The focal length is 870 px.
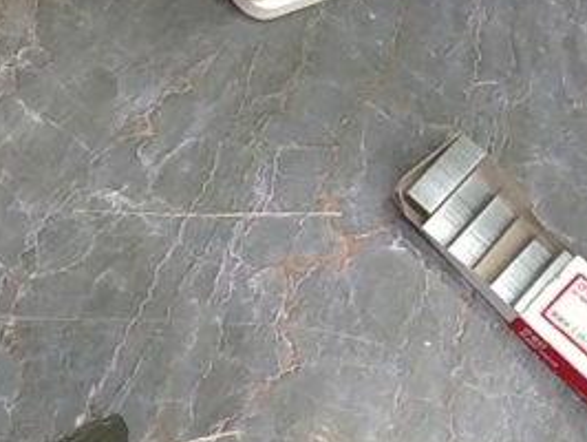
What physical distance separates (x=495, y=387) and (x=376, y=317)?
0.051m

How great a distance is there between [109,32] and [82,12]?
0.012 metres

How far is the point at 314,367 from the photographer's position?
0.973 ft

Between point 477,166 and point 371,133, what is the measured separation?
0.141 feet

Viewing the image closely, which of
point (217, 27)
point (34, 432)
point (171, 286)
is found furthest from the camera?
point (217, 27)

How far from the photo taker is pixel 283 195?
32.1cm

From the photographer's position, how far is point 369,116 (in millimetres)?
344

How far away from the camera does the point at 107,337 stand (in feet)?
0.938

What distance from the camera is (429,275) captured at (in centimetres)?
32.1

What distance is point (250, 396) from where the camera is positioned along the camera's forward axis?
0.288 m

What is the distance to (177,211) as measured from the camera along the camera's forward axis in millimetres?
309

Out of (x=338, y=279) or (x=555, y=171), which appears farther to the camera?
(x=555, y=171)

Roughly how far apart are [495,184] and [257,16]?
0.112 m

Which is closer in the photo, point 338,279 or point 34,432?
point 34,432

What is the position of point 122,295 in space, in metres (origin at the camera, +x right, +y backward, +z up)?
(-0.056, -0.293, -0.025)

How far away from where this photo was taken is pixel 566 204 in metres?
0.349

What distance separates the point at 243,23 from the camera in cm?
34.7

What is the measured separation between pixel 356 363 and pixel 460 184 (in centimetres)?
8.2

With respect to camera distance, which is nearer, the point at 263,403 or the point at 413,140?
the point at 263,403

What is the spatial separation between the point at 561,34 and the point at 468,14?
4.5cm

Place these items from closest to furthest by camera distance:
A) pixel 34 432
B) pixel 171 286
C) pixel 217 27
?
1. pixel 34 432
2. pixel 171 286
3. pixel 217 27

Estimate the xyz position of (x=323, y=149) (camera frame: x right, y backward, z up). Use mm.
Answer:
(12, -333, 26)

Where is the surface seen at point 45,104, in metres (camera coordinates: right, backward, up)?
(-0.084, -0.314, 0.039)
